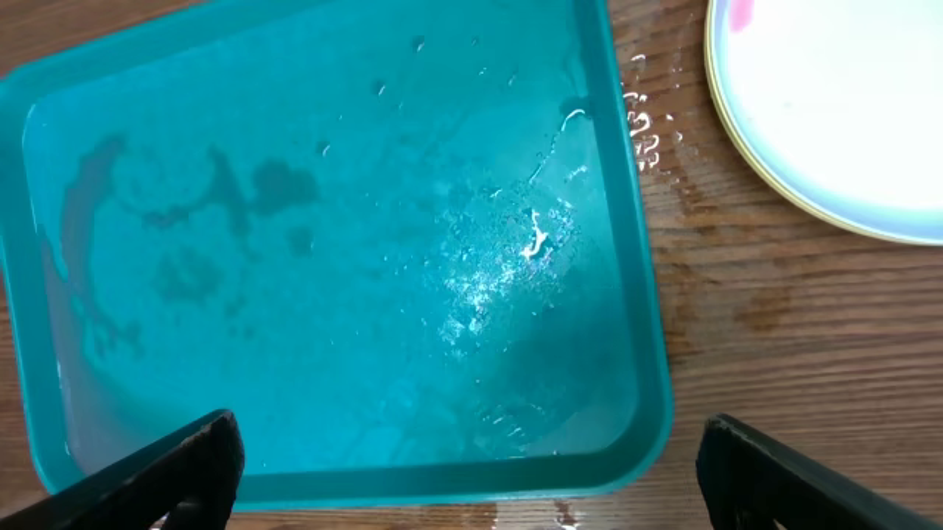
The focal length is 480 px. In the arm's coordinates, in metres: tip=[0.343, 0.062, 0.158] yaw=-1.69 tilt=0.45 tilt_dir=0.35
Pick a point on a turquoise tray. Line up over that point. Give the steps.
Turquoise tray: at (326, 240)
Spot straight below the gripper: (534, 318)
Gap right in the picture ≈ -0.123 m
Gap up in the picture ≈ 0.042 m
Picture right, in the arm's axes = (cos(yaw), sin(yaw)) = (cos(-1.69), sin(-1.69)) = (-0.119, -0.993)
Picture up, in the arm's axes = (-sin(yaw), cos(yaw)) = (0.993, -0.119)
Move = gap right · picture right + gap up · picture up = -0.123 · (-0.119, -0.993) + 0.042 · (0.993, -0.119) = (0.056, 0.117) m
Target = tip + move = (0.343, 0.062) + (0.056, 0.117) = (0.399, 0.179) m
Length of the move = √(0.056² + 0.117²) = 0.130 m
Already lined up (within 0.02 m)? 0.130 ≥ 0.02, so no
